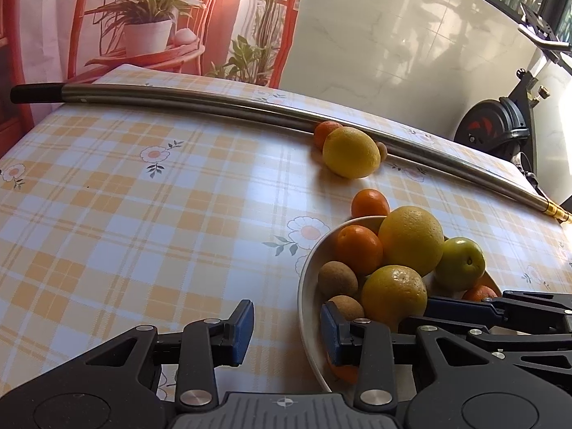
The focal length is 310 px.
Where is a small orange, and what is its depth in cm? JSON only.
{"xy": [369, 201], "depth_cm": 26.5}
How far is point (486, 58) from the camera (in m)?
1.13
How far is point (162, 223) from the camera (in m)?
0.23
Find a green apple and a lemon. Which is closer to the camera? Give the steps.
Green apple: at (460, 268), depth: about 21.7 cm
Lemon: at (351, 155), depth: about 29.9 cm
Comparison: 21.7 < 29.9
Closer: green apple
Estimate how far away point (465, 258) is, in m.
0.22
